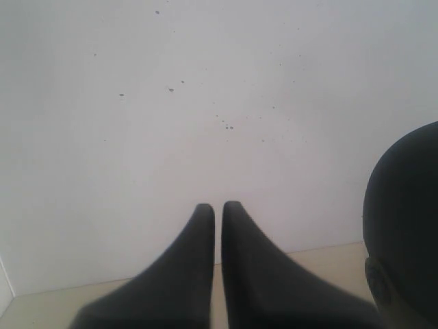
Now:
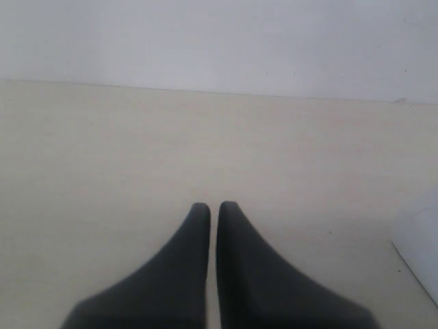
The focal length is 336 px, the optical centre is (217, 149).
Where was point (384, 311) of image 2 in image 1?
out of view
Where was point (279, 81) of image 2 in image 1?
hidden
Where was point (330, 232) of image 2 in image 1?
out of view
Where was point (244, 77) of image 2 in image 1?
hidden
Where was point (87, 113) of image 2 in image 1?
hidden
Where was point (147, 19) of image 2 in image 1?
[142, 222]
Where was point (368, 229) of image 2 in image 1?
out of view
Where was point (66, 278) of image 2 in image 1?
out of view
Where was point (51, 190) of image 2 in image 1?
out of view
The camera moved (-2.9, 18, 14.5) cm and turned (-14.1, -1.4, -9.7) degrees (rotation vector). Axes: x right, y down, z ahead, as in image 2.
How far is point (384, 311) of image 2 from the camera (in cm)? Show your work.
In image 1: out of view, so can't triangulate
Estimated depth ~ 29.1 cm
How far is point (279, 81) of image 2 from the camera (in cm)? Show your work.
In image 1: hidden, so can't triangulate
Estimated depth ~ 67.0 cm
